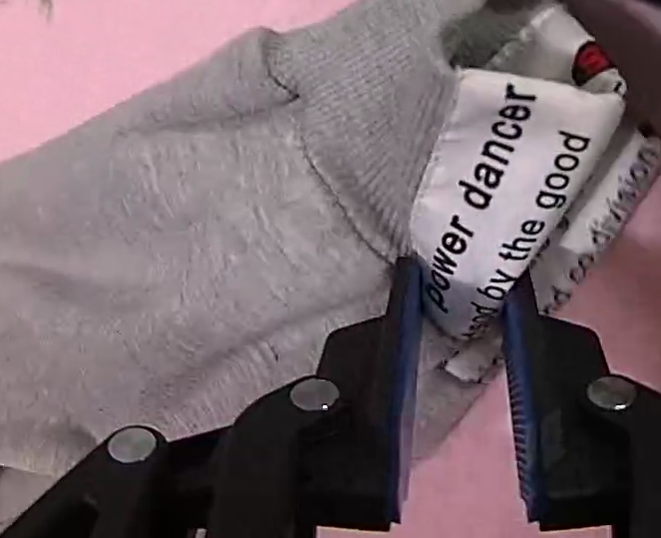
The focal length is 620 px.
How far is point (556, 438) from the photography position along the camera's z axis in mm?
75

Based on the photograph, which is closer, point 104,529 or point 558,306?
point 104,529

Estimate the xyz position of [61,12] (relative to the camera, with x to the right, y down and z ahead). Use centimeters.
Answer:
(-15.5, -12.7, 29.0)

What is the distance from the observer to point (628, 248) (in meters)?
0.115

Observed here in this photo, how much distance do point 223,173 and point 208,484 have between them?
0.087 meters

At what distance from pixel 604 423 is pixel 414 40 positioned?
0.262 feet

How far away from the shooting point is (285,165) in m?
0.135

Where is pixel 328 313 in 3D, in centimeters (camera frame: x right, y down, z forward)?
(-0.1, 1.0, 13.6)

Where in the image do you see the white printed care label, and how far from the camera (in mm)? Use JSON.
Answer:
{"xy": [513, 169], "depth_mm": 106}

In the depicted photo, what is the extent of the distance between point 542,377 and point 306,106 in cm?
7.6

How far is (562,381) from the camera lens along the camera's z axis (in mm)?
84

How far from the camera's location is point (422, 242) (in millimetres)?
119

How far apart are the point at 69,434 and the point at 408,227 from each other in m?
0.160

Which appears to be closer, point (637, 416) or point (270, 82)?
point (637, 416)

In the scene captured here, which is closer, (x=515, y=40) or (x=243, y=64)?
(x=515, y=40)

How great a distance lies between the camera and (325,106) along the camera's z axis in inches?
4.90

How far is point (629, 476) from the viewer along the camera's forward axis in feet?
0.212

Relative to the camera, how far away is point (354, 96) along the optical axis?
12.0 cm
